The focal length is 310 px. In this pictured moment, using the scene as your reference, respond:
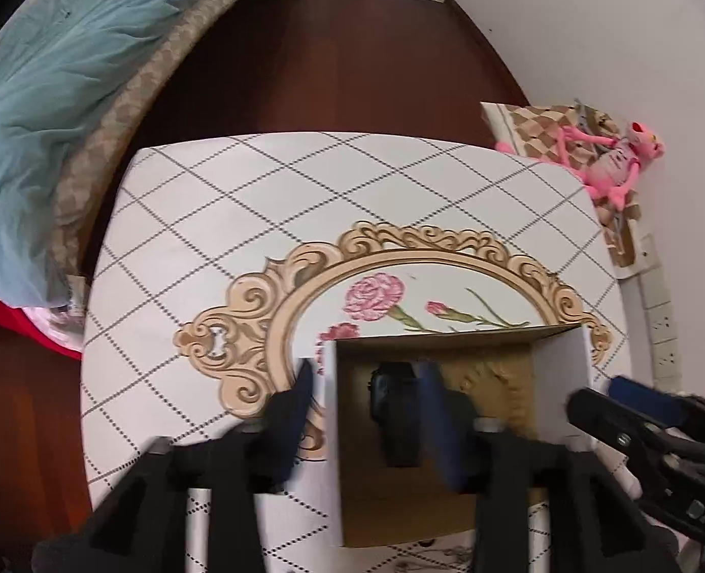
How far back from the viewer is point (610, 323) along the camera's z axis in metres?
0.252

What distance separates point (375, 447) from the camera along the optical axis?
0.205 m

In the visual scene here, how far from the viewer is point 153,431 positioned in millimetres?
193

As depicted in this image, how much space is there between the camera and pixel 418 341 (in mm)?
179

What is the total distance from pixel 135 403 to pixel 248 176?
227 millimetres

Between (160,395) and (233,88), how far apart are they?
44.28 inches

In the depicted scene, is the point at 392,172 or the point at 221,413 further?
the point at 392,172

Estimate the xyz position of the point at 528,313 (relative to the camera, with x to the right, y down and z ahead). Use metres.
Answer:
(0.158, 0.025, 0.248)

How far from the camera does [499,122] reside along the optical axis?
25.28 inches

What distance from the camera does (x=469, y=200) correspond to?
28.1 centimetres

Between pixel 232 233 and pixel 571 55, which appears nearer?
pixel 232 233

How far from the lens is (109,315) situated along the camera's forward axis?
0.716ft

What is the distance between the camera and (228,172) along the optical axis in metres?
0.272

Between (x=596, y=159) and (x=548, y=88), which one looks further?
(x=548, y=88)

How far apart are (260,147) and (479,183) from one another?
0.227 metres

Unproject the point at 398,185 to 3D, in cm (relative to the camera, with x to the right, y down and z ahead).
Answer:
(4.3, -9.5, 27.9)

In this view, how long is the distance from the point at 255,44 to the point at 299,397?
4.989ft
